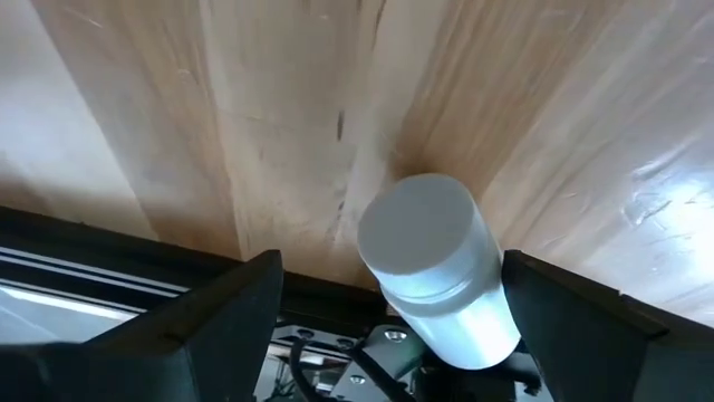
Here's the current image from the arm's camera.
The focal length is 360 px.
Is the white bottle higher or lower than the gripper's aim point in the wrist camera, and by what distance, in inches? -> Up 0.4 inches
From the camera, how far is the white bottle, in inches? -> 3.8 inches
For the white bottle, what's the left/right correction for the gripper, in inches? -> Right 0.3 inches
